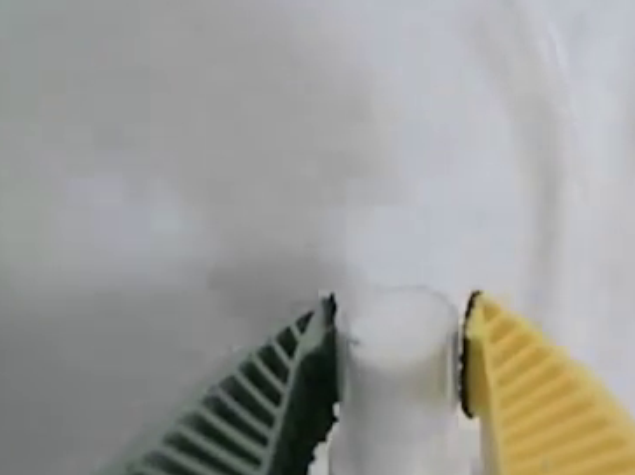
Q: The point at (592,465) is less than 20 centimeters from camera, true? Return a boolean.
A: True
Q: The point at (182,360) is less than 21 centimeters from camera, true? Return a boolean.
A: True
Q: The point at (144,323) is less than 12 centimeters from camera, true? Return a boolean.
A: False
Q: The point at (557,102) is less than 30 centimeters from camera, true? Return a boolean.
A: True
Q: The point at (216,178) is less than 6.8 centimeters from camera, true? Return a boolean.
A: False
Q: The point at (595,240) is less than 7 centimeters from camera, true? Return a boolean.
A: False
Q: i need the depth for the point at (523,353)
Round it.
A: The depth of the point at (523,353) is 11 centimeters.
